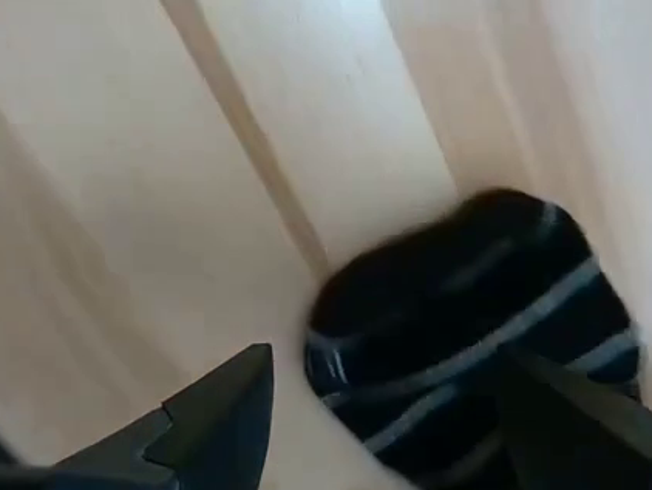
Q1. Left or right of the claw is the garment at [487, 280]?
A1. Right

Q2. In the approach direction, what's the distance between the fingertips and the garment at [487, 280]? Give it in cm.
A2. 1.9 cm

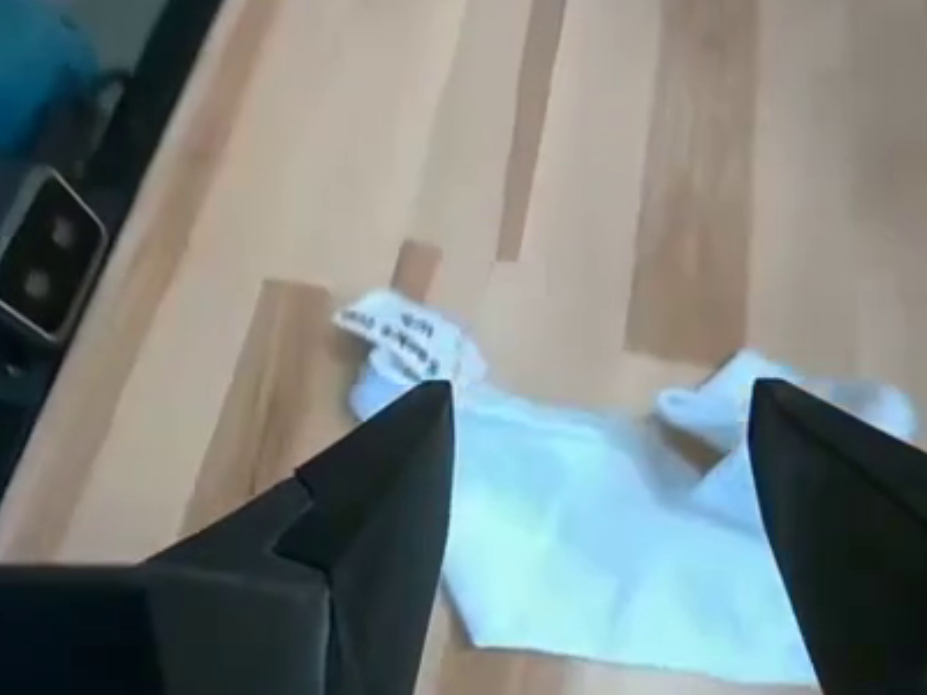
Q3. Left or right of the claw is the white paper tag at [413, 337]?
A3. Left

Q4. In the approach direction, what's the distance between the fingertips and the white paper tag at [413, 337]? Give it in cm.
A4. 12.9 cm

